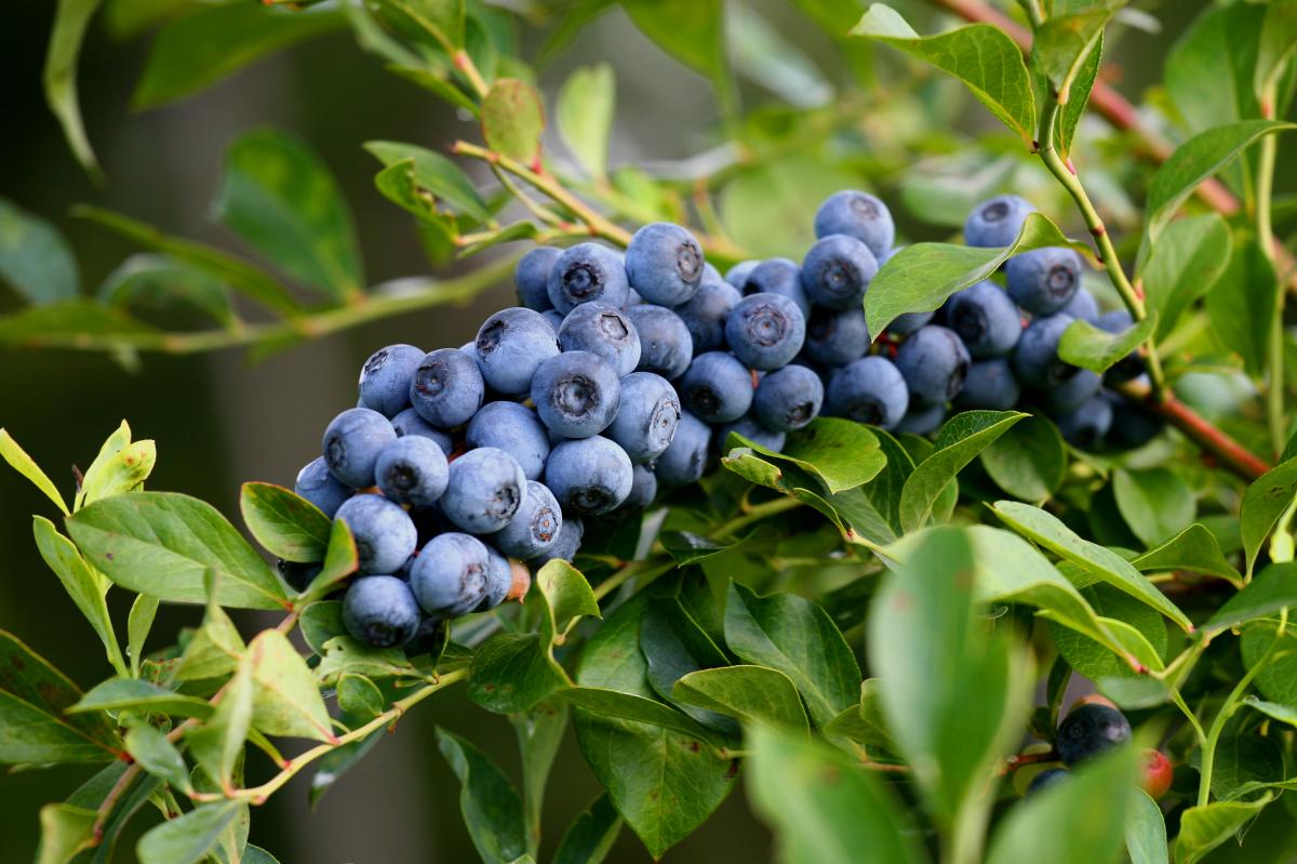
Longest side of the blueberry at column 644, row 416 — how long?
0.014 m
how long the green leaf at column 174, row 549 is?
0.034 m
How wide does the hand have to open to take the green leaf at column 174, row 549?
0.016 m
The ripe blue berry at column 356, row 446: how wide?
0.012 m
how far is it the blueberry at column 644, row 416 to the ripe blue berry at column 356, row 446
0.046 m
